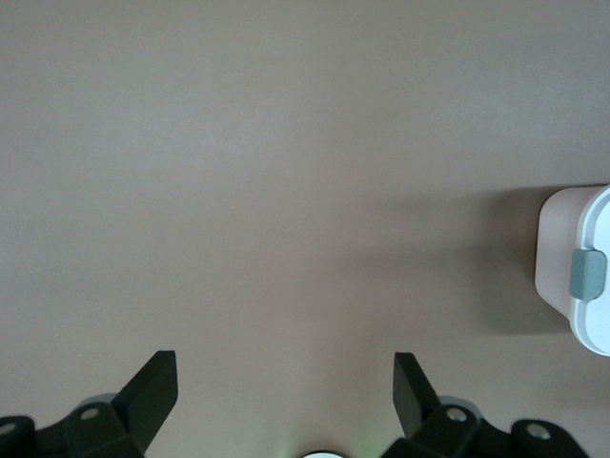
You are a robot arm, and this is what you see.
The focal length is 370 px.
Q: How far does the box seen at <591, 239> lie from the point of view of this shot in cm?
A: ~46.2 cm
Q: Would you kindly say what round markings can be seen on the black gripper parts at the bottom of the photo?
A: They have round, silvery screw or bolt heads on them.
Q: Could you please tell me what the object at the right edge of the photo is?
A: A white container with a lid
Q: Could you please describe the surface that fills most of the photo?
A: It is a plain, greyish-beige surface that is mostly bare.
